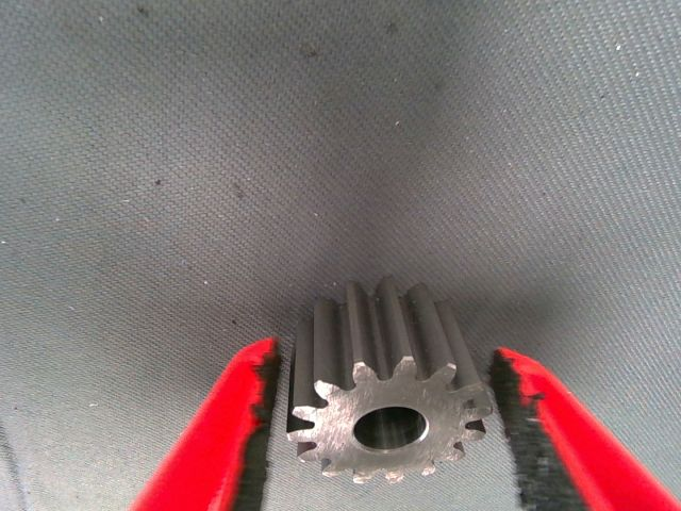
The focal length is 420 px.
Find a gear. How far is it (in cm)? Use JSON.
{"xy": [388, 393], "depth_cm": 7.5}
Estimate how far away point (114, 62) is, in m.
0.065
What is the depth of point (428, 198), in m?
0.082
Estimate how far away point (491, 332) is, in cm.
10.4
